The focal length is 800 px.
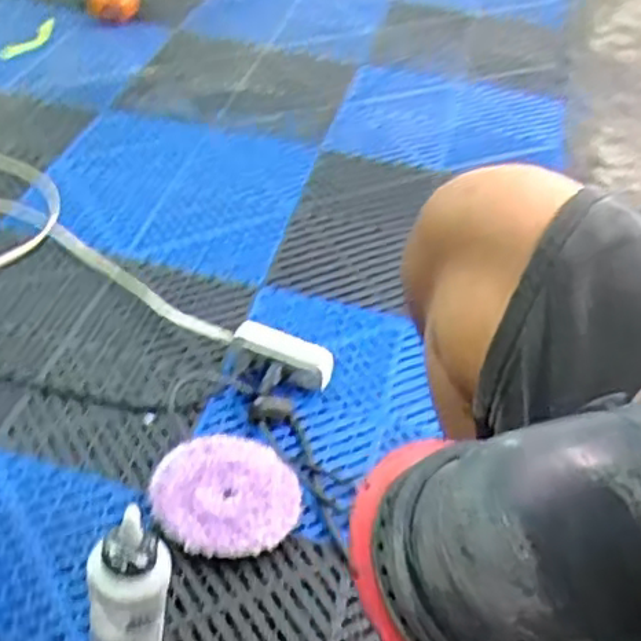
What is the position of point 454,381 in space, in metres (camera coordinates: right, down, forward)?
(0.080, 0.038, 0.497)

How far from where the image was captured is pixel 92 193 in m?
1.204

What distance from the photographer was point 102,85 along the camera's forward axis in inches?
58.05

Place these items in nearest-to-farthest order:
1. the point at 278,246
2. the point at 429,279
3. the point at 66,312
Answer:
the point at 429,279 < the point at 66,312 < the point at 278,246

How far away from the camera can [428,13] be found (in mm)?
1860

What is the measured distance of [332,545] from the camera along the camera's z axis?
80.3cm

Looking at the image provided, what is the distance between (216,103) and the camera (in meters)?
1.523

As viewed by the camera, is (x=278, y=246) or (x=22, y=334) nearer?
(x=22, y=334)

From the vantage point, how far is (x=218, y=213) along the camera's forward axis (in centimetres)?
123.5

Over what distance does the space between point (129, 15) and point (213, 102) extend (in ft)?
1.002

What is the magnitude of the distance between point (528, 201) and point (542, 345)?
0.098 m

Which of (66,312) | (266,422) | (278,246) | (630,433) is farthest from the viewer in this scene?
(278,246)

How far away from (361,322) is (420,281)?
22.50 inches

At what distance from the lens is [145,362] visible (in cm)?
97.3

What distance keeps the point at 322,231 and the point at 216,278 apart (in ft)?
0.634

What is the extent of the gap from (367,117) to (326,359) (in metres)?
0.693

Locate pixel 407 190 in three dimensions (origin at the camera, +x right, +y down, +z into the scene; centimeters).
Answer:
(13.2, -19.9, 132.7)

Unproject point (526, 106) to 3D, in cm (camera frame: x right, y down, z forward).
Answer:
(37.8, -39.3, 164.0)

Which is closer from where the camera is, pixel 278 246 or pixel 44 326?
pixel 44 326

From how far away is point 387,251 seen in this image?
1.210 m

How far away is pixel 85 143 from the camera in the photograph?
1.306 metres

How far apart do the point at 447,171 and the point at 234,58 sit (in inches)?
18.45
